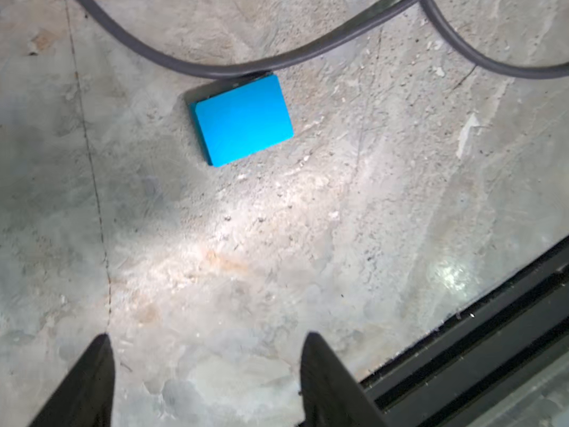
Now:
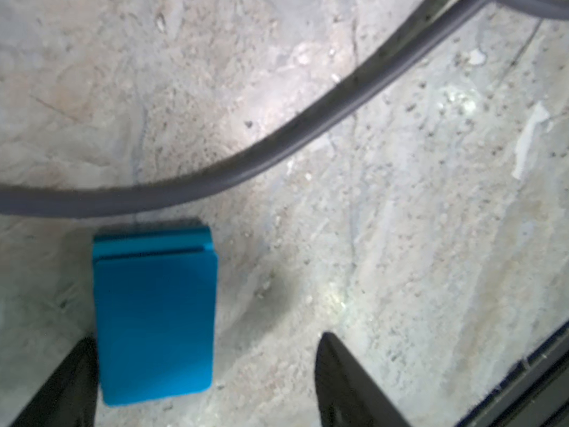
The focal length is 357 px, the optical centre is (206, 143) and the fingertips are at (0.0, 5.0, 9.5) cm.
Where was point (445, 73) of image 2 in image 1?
[422, 73]
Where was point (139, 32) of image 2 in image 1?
out of view
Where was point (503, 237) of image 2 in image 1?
[448, 196]
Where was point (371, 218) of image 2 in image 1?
[372, 142]
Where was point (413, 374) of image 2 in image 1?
[380, 281]
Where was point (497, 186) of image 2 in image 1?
[446, 157]
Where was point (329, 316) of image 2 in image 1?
[335, 200]
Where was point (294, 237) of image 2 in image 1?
[327, 134]
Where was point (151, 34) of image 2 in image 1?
out of view
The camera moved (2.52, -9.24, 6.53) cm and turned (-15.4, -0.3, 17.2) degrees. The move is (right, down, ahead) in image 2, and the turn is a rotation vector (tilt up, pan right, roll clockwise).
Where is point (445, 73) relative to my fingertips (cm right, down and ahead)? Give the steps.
In image 1: (422, 73)
Lens distortion: small
Corrected for the turn = (422, 73) rotated by (15.4, 0.3, -17.2) degrees = (402, -106)
Parallax in y = -106 − 73 = -179 px
Pixels from centre = -106 − 143 = -249 px
Depth = (focal length × move down − pixels from centre × move ahead) / parallax = (357 × (-9.24) − (-249) × 6.53) / (-179) = (-3298.68 − (-1625.97)) / (-179) = -1672.71 / (-179) = 9.3 cm
Right of the camera = (x − centre x) × depth / focal length = (445 − 206) × 9.3 / 357 = 6.2 cm
Down from the camera = (y − centre y) × depth / focal length = (73 − 143) × 9.3 / 357 = -1.8 cm
From the fingertips = (right, down, depth) − fingertips = (6.2, -1.8, 9.3) − (0.0, 5.0, 9.5) = (6.2, -6.8, -0.2) cm
Would the fingertips close on that exact spot? no
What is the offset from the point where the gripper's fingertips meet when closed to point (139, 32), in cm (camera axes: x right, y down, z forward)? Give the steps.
In image 1: out of view, so can't triangulate
Estimated depth ≈ 7.5 cm
Right of the camera = (x − centre x) × depth / focal length = (139 − 206) × 7.5 / 357 = -1.4 cm
Down from the camera = (y − centre y) × depth / focal length = (32 − 143) × 7.5 / 357 = -2.3 cm
From the fingertips = (right, down, depth) − fingertips = (-1.4, -2.3, 7.5) − (0.0, 5.0, 9.5) = (-1.4, -7.3, -2.0) cm
Would the fingertips close on that exact spot? no
